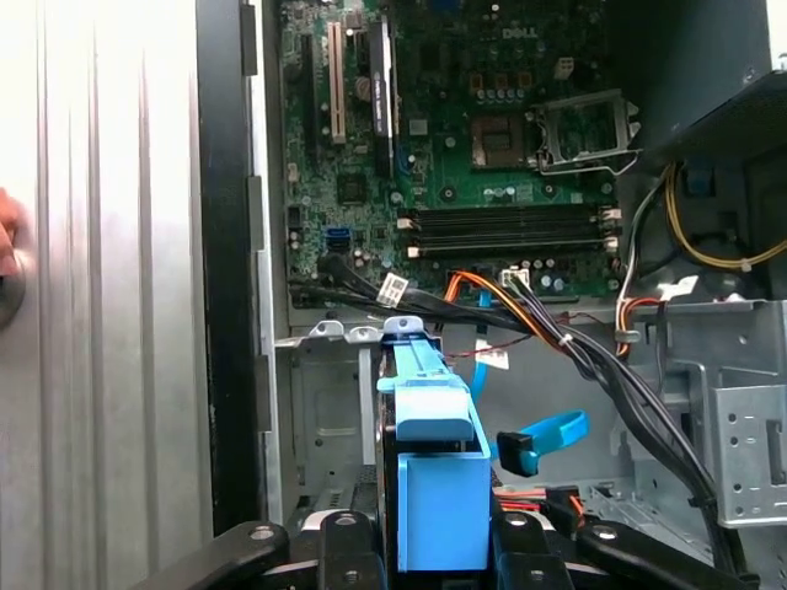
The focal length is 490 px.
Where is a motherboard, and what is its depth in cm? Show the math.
Location: (458, 129)
Edges: (287, 150), (626, 150)
Size in the image = 626 − 287 = 339 px
Actual size ≈ 24.2 cm
Distance = focal length × actual size / size in the image = 490 × 24.2 / 339 = 35.0 cm
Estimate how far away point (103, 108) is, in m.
0.381
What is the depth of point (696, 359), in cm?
27.8
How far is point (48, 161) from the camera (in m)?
0.379
